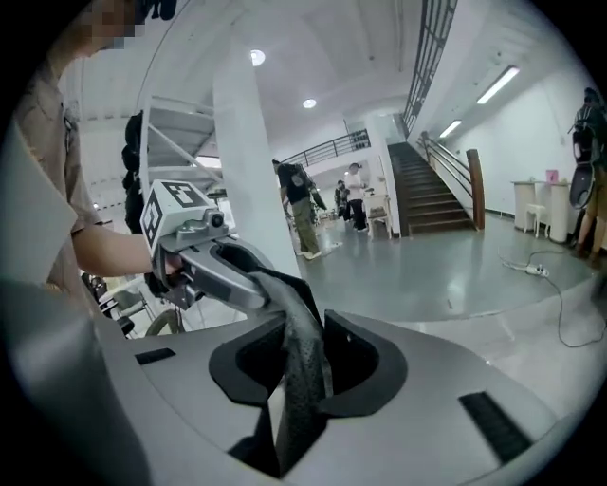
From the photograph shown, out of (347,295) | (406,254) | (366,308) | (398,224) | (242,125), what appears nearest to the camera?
(242,125)

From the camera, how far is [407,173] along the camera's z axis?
3.052 metres

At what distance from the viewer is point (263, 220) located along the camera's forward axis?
2.486ft

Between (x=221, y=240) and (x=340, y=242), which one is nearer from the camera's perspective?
(x=221, y=240)

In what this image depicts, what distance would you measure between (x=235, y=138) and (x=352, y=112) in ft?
23.307

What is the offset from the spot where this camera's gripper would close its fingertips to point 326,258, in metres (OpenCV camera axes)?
(0.247, 0.184, 1.958)

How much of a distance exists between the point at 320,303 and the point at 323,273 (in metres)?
0.526

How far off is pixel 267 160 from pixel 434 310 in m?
1.405

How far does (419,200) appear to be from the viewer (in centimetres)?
236.9

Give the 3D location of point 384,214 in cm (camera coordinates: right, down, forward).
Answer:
(129.0, -47.7, 230.0)

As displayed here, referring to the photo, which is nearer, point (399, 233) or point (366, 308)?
point (366, 308)

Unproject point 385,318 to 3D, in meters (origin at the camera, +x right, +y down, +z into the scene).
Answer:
(0.471, 0.477, 0.775)

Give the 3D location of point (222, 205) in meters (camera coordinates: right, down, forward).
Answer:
(-4.115, -1.731, 5.966)

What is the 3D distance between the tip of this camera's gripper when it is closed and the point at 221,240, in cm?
13.9

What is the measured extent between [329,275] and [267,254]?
95.2cm

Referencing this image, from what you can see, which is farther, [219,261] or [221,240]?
[221,240]

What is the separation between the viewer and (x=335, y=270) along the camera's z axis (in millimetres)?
1648

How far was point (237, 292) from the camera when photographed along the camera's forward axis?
0.376ft

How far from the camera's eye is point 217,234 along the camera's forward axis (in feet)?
0.552

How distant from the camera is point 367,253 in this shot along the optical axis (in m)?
1.854

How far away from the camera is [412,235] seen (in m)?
2.039

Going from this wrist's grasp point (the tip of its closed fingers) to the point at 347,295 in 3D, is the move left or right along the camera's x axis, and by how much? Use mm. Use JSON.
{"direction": "right", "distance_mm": 316}

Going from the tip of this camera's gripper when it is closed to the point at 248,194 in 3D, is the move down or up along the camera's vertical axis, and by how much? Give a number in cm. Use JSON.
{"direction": "up", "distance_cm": 30.9}

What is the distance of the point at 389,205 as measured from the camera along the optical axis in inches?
86.14

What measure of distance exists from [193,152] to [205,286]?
156.6 cm

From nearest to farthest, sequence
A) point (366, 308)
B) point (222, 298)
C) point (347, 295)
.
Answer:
1. point (222, 298)
2. point (366, 308)
3. point (347, 295)

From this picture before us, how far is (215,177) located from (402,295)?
1497 mm
